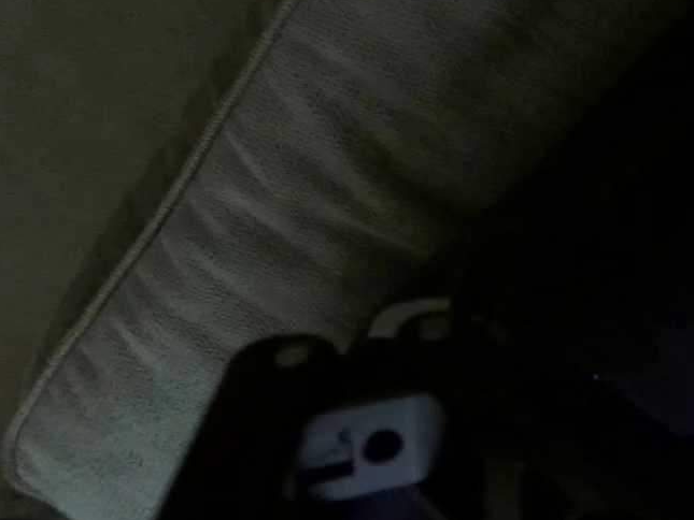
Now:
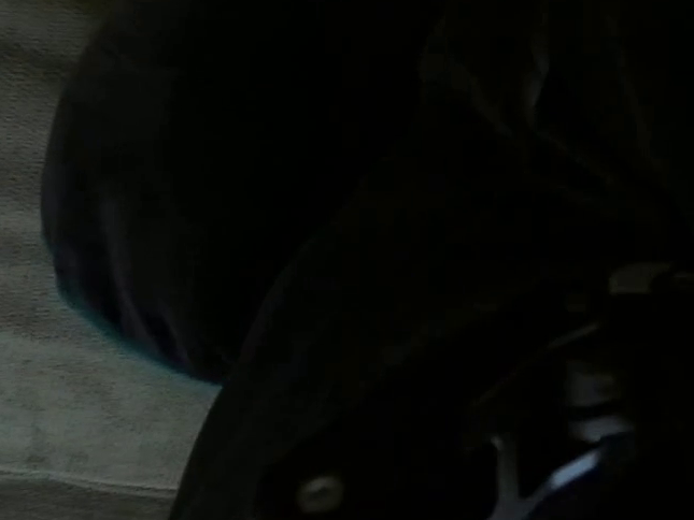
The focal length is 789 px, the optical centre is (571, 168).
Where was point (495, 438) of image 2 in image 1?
on the gripper
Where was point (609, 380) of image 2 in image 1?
on the gripper
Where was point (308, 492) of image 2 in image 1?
on the gripper
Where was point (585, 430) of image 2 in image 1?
on the gripper
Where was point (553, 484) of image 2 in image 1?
on the gripper
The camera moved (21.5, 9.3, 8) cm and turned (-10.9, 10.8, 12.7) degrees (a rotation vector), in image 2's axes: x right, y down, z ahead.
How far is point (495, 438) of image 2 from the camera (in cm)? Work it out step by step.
In image 1: it moves with the camera, so can't triangulate
Depth: about 10.1 cm
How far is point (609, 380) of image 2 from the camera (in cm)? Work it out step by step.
In image 1: it moves with the camera, so can't triangulate
Depth: about 11.0 cm
